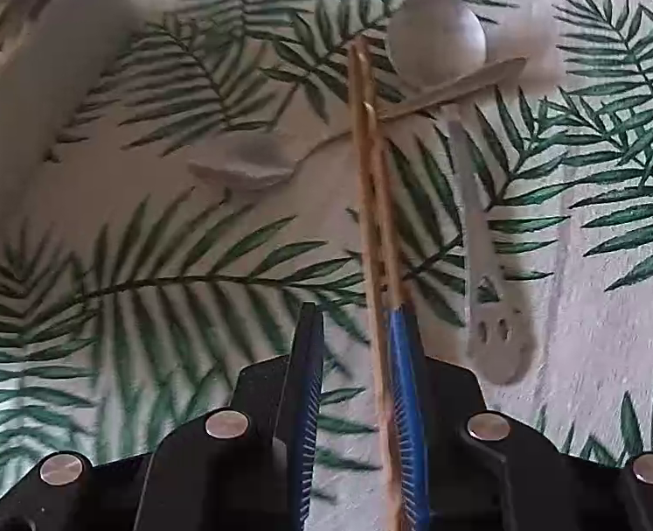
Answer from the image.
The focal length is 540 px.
**Question:** Can you tell how far the chopsticks @ [373, 195] is from the camera?
**Answer:** 20 cm

**Question:** Depth of the metal spoon @ [437, 31] from the viewer?
**Answer:** 21 cm

**Question:** Which one is farther, camera-wise: point [549, 422] or point [90, 377]?
**Answer:** point [90, 377]

**Question:** depth from camera for the metal fork @ [494, 316]
**Answer:** 17 cm

**Question:** Is the distance from the camera to point [512, 348] greater than the distance to point [39, 54]?
**Answer:** no

